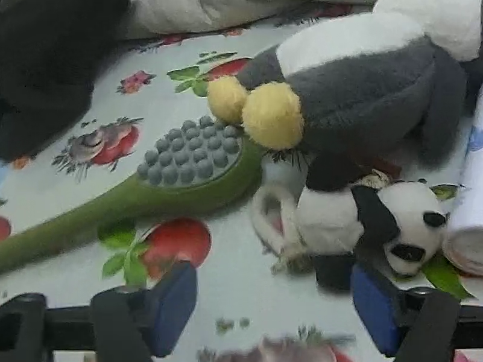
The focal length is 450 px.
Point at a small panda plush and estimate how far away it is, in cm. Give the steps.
Location: (342, 216)
Endpoints: (296, 210), (432, 255)
Apparent size = sqrt((432 - 296)**2 + (255 - 210)**2) = 143 px
Actual size ~ 10.1 cm
Distance from the camera = focal length * actual size / apparent size = 450 * 10.1 / 143 = 31.8 cm
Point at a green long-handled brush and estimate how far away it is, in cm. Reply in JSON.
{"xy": [205, 164], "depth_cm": 37.5}
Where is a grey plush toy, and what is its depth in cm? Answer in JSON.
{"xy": [352, 82], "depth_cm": 31.7}
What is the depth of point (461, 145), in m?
0.388
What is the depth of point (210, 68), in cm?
57.5
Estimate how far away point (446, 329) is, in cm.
8.3
